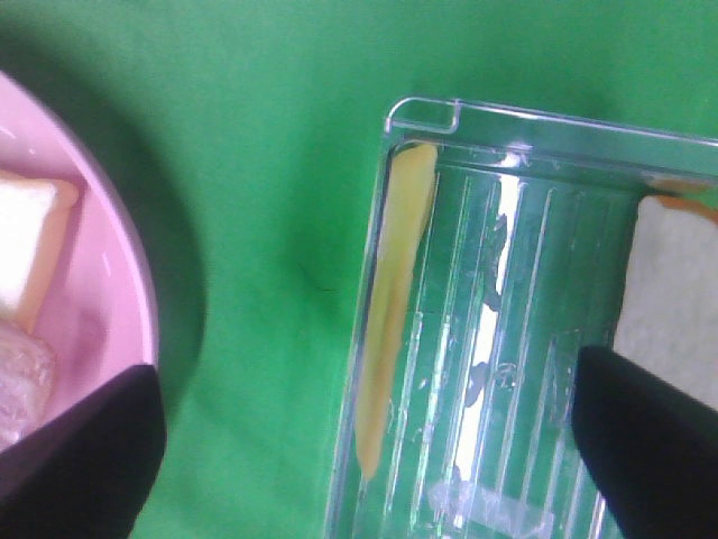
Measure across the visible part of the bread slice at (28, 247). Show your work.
Physical size: about 4.9 cm
Opposite edges: (16, 323), (40, 178)
Apparent size = sqrt((40 - 16)^2 + (323 - 178)^2) = 147 px
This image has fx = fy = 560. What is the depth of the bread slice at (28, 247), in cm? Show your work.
Distance from the camera = focal length * physical size / apparent size = 560 * 4.9 / 147 = 18.7 cm
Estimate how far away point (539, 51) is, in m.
0.212
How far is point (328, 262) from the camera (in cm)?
21.6
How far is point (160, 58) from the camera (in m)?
0.203
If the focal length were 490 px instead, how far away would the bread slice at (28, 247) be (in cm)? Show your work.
Distance from the camera = focal length * physical size / apparent size = 490 * 4.9 / 147 = 16.3 cm
